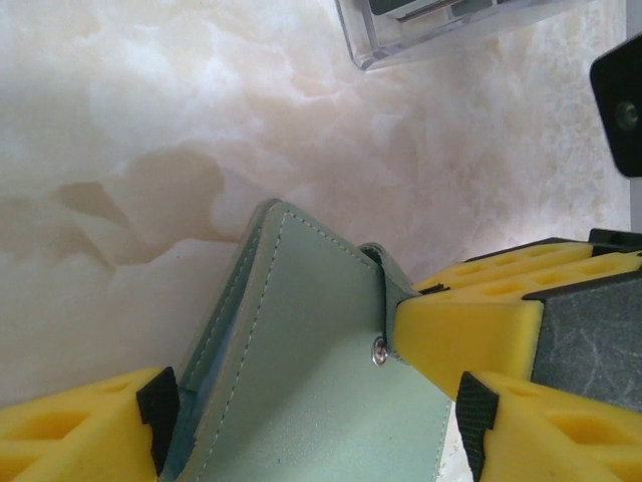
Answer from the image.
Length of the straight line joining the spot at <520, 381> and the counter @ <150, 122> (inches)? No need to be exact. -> Approx. 4 inches
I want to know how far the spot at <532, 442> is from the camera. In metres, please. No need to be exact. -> Approx. 0.06 metres
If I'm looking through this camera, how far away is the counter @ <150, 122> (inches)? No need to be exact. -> Approx. 4 inches
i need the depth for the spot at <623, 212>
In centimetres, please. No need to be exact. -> Approx. 46 centimetres
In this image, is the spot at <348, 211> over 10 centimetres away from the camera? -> Yes
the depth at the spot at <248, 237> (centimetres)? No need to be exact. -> Approx. 11 centimetres
